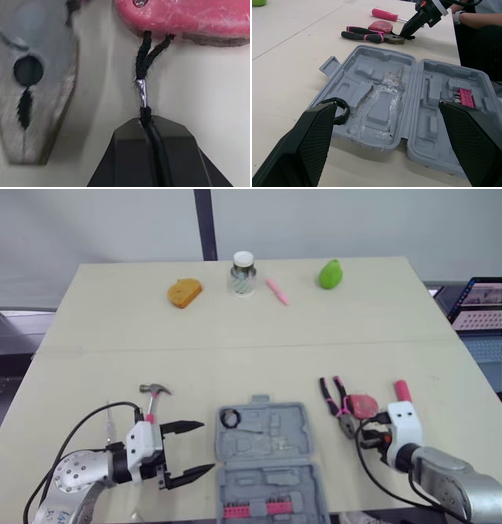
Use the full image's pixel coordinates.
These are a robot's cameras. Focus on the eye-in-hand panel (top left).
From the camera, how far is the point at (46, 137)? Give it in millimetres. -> 94 millimetres
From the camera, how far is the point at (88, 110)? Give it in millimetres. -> 101 millimetres
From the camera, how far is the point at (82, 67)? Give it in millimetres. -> 104 millimetres
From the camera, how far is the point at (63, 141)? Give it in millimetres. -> 100 millimetres
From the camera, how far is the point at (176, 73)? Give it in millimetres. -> 104 millimetres
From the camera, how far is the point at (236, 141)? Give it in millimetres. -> 102 millimetres
